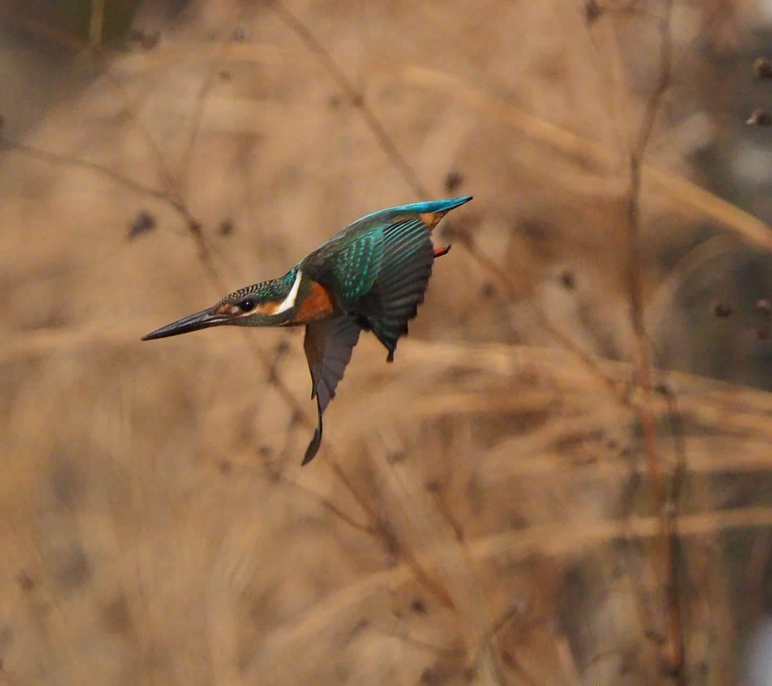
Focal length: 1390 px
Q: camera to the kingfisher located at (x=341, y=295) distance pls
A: about 61.6 centimeters
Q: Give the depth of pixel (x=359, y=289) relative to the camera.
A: about 61.0 centimeters
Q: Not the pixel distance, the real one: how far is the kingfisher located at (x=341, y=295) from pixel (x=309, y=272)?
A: about 2.6 centimeters
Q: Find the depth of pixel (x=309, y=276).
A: about 63.5 centimeters
